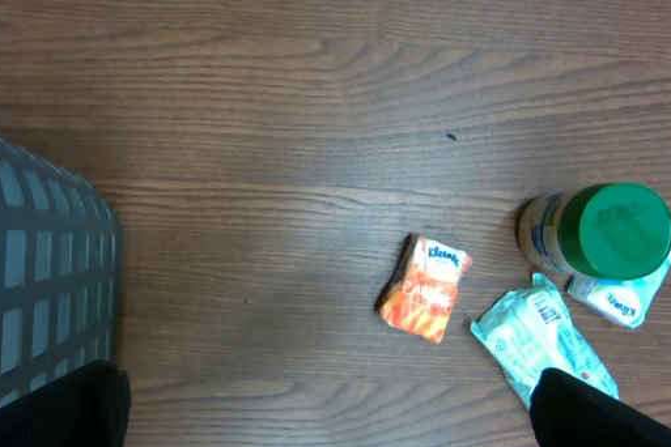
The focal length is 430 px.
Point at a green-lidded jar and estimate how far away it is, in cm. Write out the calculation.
Location: (597, 229)
Endpoints: (596, 186), (596, 277)
Span in the image = 277 - 186 = 91 px
Physical span ≈ 6.1 cm
Depth = focal length * physical span / span in the image = 430 * 6.1 / 91 = 28.8 cm
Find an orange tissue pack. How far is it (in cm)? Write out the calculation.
Location: (423, 288)
Endpoints: (407, 331), (441, 244)
Span in the image = sqrt((441 - 407)^2 + (331 - 244)^2) = 93 px
Physical span ≈ 7.3 cm
Depth = focal length * physical span / span in the image = 430 * 7.3 / 93 = 33.8 cm
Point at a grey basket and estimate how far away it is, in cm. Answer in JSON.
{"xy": [13, 229], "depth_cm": 19.1}
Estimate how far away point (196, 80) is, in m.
0.35
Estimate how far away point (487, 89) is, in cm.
35.8
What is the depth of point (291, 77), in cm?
35.2
